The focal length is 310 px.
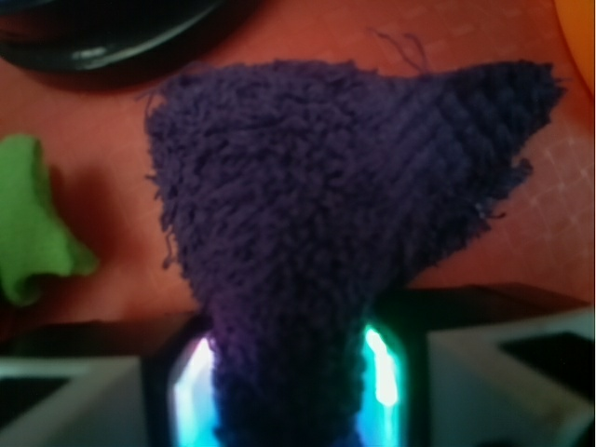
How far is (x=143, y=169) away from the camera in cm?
7.2

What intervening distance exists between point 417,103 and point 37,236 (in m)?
0.073

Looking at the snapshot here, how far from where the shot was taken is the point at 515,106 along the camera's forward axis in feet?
0.155

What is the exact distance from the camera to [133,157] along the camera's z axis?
0.238ft

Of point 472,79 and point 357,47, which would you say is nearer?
point 472,79

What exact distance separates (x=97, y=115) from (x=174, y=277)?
4.5cm

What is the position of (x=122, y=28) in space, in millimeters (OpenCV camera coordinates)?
(-36, -45, 65)

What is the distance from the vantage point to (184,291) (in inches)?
2.73

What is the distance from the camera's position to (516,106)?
4.7cm

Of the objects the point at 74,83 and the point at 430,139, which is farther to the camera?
the point at 74,83

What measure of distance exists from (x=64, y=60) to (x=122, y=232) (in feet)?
0.143

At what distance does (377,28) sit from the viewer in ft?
0.226

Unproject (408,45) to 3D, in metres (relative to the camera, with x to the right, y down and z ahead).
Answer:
(0.029, -0.042, 0.068)

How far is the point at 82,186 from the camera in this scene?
7.3 cm

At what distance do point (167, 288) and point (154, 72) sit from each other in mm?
52

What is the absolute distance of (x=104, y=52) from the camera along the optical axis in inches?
2.65

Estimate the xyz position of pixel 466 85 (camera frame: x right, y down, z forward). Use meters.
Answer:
(0.030, -0.023, 0.048)

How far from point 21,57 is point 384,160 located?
90mm

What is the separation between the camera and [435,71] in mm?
67
